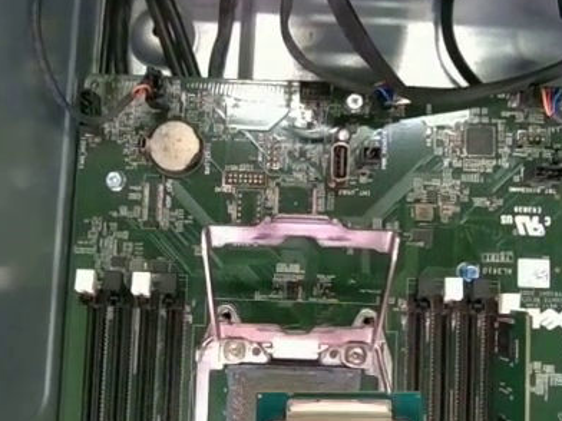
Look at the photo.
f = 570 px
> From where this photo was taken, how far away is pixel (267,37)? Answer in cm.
Approx. 25.1 cm.
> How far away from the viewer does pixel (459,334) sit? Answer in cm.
Approx. 21.6 cm.
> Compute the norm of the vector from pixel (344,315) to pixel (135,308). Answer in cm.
Approx. 8.1 cm.
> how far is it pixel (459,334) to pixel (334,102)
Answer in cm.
Approx. 10.5 cm.
